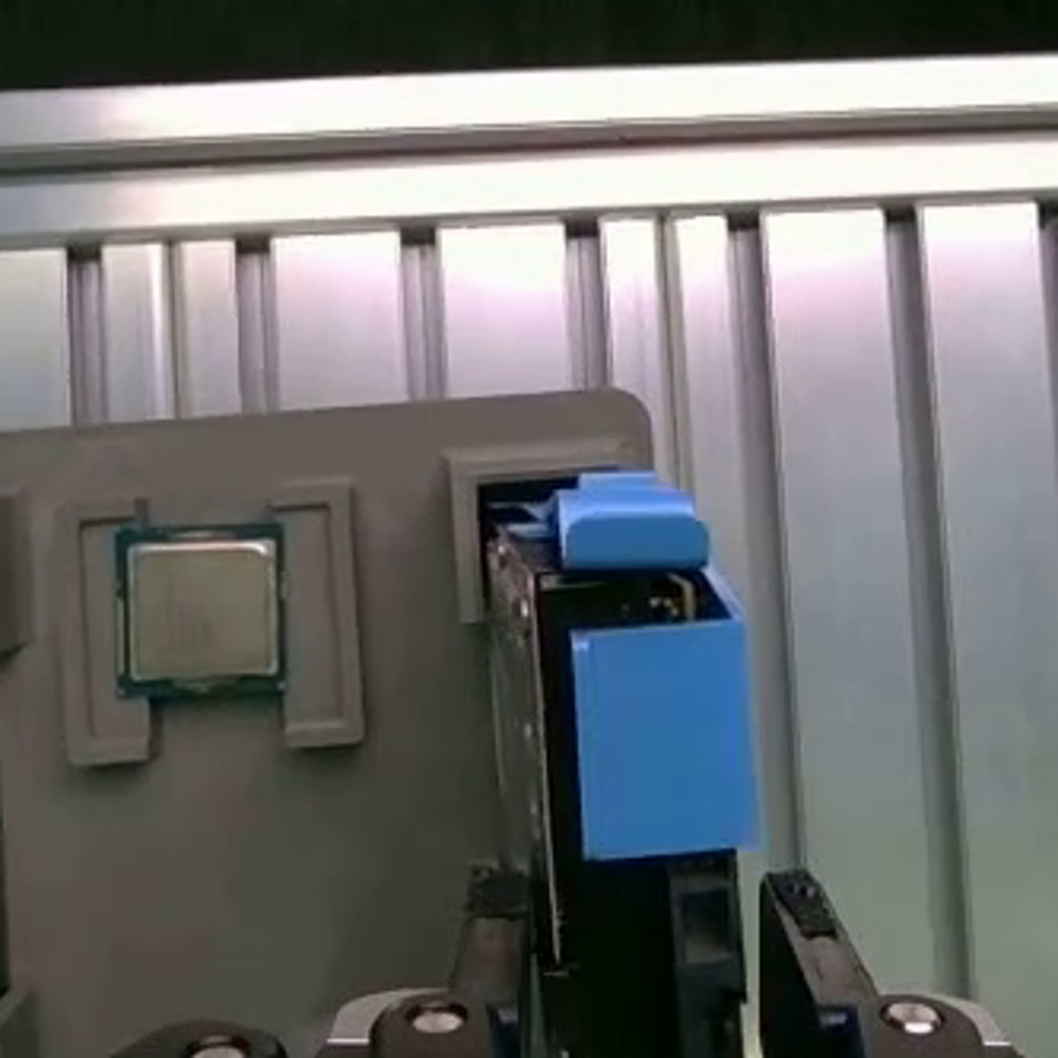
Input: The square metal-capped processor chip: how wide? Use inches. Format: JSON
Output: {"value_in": 1.4}
